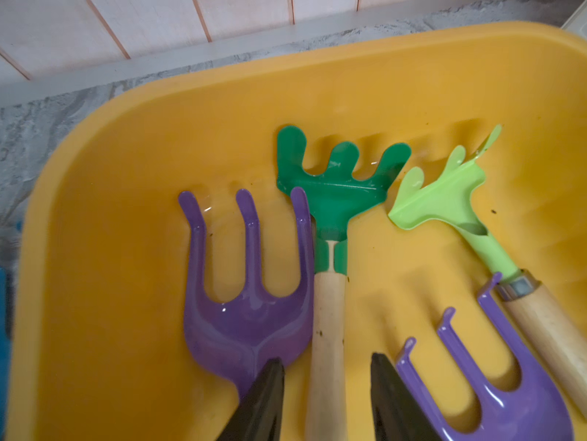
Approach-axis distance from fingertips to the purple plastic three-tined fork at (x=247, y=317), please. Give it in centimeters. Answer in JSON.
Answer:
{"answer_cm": 3.3}
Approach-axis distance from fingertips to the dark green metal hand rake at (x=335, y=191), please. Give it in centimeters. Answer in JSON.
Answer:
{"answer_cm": 7.6}
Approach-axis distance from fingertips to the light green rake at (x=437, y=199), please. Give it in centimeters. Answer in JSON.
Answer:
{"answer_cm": 7.7}
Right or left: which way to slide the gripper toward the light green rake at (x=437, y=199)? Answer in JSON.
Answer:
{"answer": "right"}
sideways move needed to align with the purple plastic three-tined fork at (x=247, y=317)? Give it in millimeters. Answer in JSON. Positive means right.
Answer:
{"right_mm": -42}
